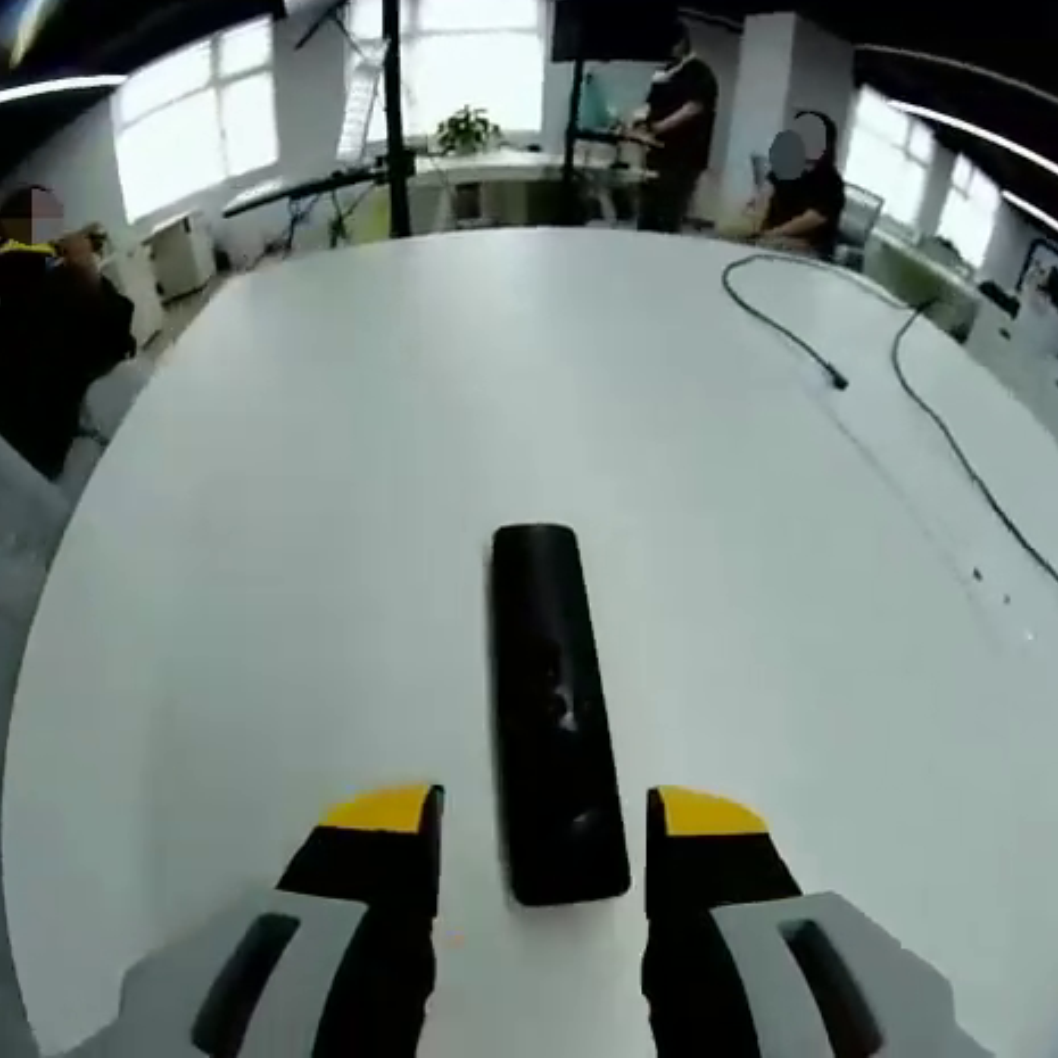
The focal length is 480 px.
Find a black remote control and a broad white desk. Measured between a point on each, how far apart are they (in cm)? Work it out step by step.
Black remote control: at (556, 713), depth ≈ 16.3 cm
Broad white desk: at (265, 490), depth ≈ 24.7 cm
Difference in the image plane ≈ 19.0 cm
Depth difference = 24.7 - 16.3 = 8.4 cm
Distance = sqrt(difference in the image plane^2 + depth difference^2) = sqrt(19.0^2 + 8.4^2) = 20.8 cm
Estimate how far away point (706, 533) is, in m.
0.24
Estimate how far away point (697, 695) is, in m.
0.18
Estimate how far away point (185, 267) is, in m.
2.57
